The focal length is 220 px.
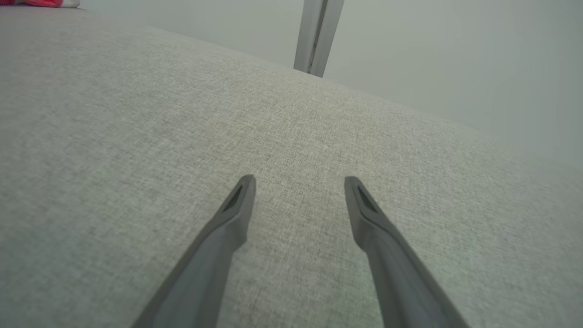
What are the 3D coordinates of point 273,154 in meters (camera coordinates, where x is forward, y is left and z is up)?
(0.134, 0.010, 0.005)

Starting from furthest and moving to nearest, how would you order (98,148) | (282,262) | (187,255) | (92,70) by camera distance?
(92,70) > (98,148) > (282,262) > (187,255)

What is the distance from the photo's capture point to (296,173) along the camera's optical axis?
126mm

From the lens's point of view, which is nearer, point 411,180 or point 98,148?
point 98,148

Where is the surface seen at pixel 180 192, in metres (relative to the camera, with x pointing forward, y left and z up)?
(0.105, 0.052, -0.013)

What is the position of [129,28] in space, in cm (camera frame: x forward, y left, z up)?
(25.1, 18.8, 15.7)

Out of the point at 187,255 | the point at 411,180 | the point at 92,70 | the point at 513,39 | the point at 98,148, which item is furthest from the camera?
the point at 513,39

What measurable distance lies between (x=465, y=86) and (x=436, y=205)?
1.546 ft

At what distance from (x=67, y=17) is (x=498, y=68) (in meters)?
0.695

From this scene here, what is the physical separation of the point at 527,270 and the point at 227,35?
0.627 m

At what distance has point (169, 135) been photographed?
13.0 centimetres

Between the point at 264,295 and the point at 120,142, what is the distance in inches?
4.32

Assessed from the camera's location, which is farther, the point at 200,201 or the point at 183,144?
the point at 183,144

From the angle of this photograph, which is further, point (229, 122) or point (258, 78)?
point (258, 78)

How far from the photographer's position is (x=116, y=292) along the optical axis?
75mm

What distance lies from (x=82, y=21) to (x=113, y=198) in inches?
11.08

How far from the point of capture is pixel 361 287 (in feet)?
0.297

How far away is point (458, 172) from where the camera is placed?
158 millimetres

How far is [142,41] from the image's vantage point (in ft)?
0.731

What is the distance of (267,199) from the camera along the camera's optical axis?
0.365 feet

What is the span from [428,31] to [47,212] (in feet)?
1.847

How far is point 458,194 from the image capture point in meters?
0.140

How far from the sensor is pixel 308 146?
0.144 metres
